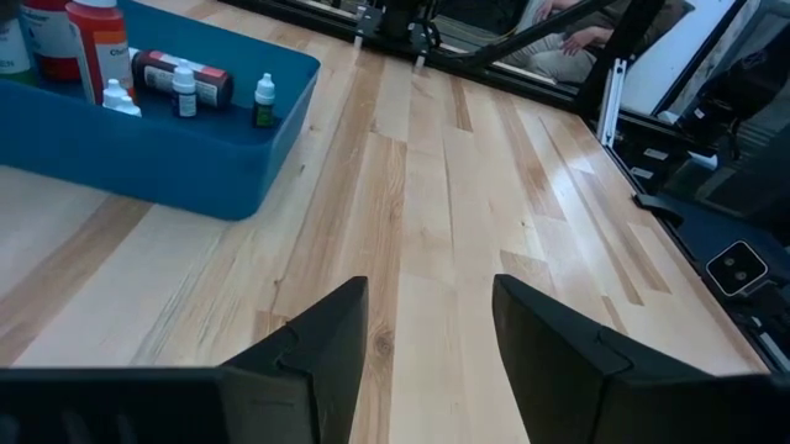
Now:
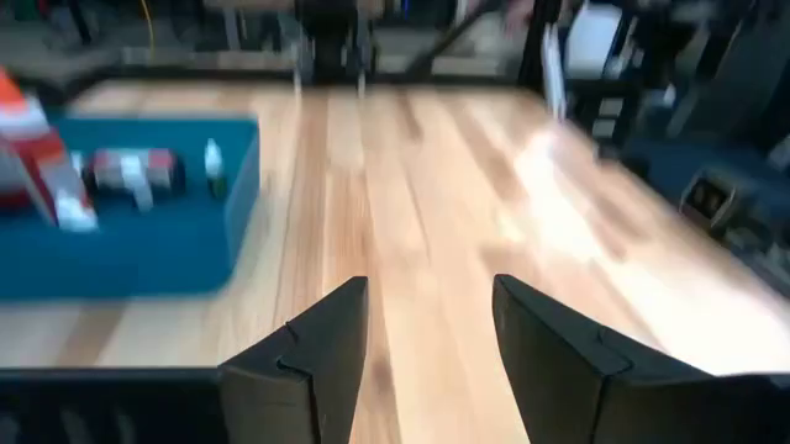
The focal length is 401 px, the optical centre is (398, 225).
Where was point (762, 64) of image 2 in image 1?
out of view
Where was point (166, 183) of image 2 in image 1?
[212, 96]
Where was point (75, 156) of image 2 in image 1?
[132, 43]
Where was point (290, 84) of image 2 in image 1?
[350, 43]
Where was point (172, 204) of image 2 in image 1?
[213, 119]
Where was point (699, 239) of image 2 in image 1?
[715, 304]
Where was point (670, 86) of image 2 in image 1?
[716, 154]
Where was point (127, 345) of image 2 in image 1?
[143, 243]
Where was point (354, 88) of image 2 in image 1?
[412, 63]
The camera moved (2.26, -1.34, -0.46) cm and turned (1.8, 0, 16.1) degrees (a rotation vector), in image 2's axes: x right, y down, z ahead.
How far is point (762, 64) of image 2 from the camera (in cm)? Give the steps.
Same point in image 1: out of view, so can't triangulate
Depth ~ 130.1 cm
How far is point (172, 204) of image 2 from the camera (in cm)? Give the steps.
Same point in image 1: (213, 119)
Lens distortion: small
Without the rotation = (213, 119) rotated by (-1.8, 0, -16.1) degrees = (194, 187)
Disparity in x = 194 - 172 = 22 px
Pixels from centre = 194 - 398 = -204 px
Depth = (focal length * move right - pixels from centre * move ahead) / disparity = (401 * 2.26 - (-204) * (-0.46)) / 22 = (906.26 - 93.84) / 22 = 812.42 / 22 = 36.9 cm
